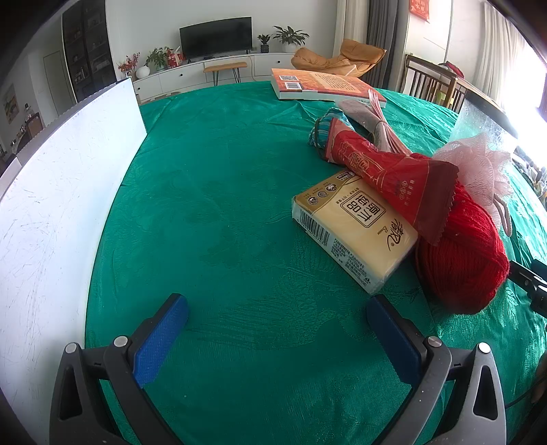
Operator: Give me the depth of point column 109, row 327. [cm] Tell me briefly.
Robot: Along the camera's viewing axis, point column 109, row 327 is 9.4 centimeters out.
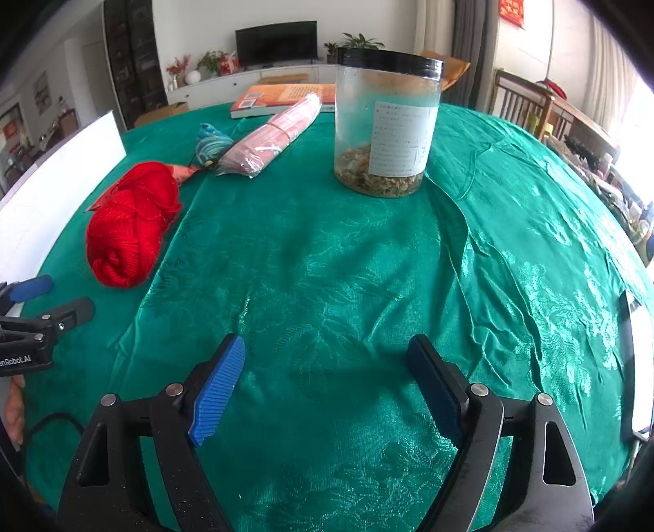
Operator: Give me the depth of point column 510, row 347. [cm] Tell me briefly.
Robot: Along the camera's viewing axis, point column 510, row 347 is 10.9 centimeters out.
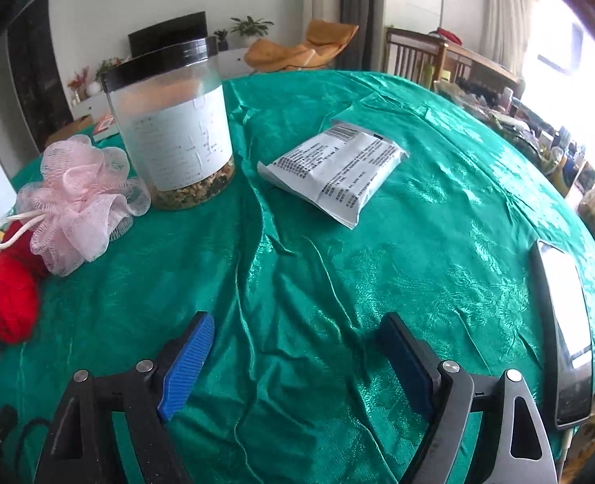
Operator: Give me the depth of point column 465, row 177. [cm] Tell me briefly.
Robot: Along the camera's viewing axis, point column 465, row 177 is 20.4 centimeters out.
